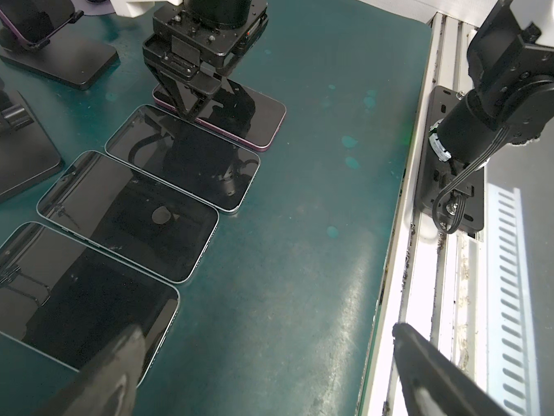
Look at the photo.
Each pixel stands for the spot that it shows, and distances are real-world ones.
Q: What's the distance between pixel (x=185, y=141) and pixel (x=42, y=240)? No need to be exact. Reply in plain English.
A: I get 15 cm.
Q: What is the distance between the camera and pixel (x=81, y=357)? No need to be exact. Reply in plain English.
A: The camera is 20 cm from pixel (x=81, y=357).
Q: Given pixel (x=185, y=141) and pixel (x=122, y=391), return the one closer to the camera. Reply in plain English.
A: Pixel (x=122, y=391) is closer to the camera.
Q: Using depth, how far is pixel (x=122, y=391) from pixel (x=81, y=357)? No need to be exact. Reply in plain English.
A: Around 15 cm, point to point.
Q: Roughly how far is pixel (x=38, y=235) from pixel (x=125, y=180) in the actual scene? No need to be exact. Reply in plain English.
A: Straight line: 8 cm.
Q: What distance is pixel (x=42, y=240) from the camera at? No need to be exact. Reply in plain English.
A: About 22 cm from the camera.
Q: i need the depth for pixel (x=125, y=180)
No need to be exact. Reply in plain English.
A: Around 25 cm.
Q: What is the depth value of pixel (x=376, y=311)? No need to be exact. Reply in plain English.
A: Roughly 25 cm from the viewpoint.
